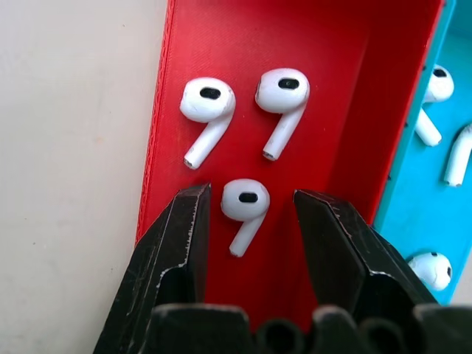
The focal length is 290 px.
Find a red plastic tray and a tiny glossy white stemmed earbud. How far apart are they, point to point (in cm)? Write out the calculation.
Red plastic tray: at (359, 51), depth ≈ 10.5 cm
Tiny glossy white stemmed earbud: at (439, 90), depth ≈ 10.4 cm
Offset in the image plane ≈ 3.2 cm
Depth offset = 10.5 - 10.4 = 0.1 cm
Total distance = √(offset in the image plane² + depth offset²) = √(3.2² + 0.1²) = 3.2 cm
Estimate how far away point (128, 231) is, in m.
0.111
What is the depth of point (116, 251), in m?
0.112
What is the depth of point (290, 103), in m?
0.096
